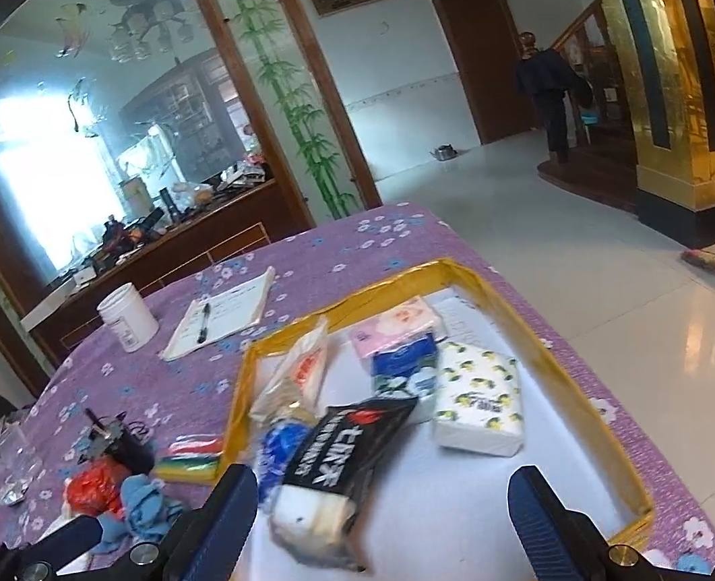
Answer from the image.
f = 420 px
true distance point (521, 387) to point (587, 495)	10.1 cm
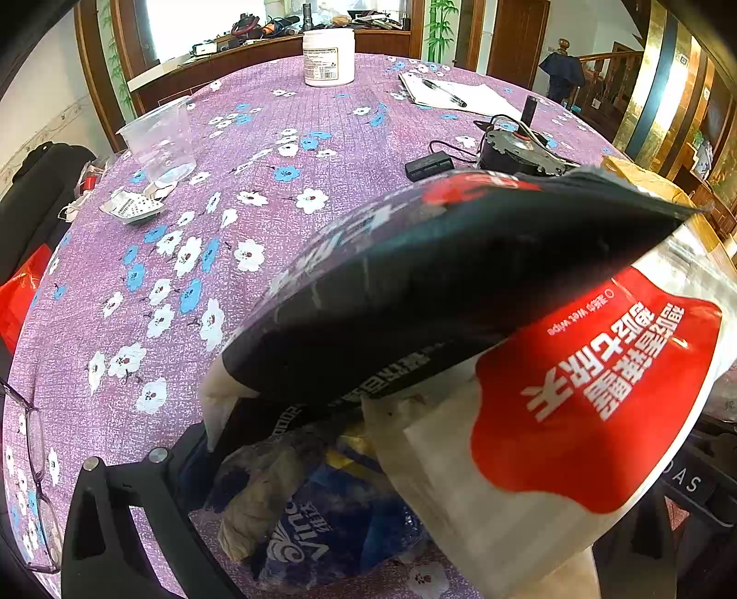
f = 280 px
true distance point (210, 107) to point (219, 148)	20.2 cm
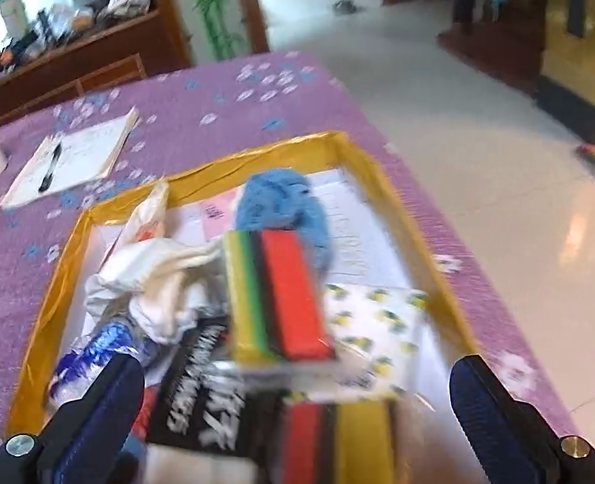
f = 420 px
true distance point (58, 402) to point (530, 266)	133.0 cm
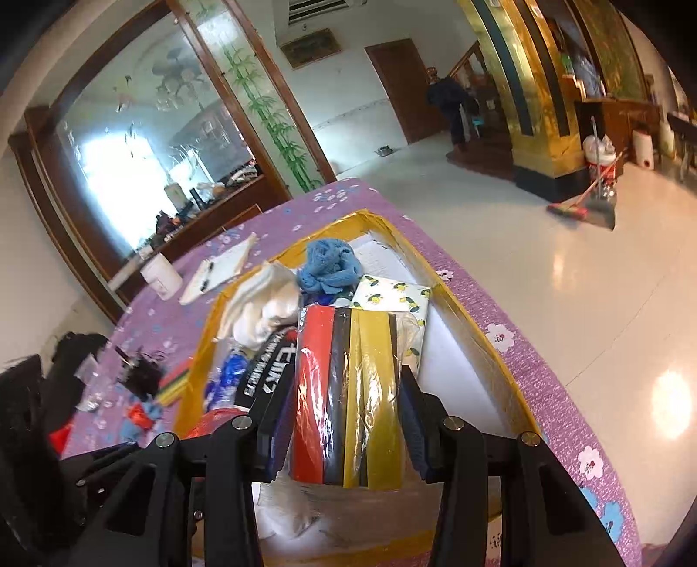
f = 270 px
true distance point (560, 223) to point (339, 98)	395.4 cm
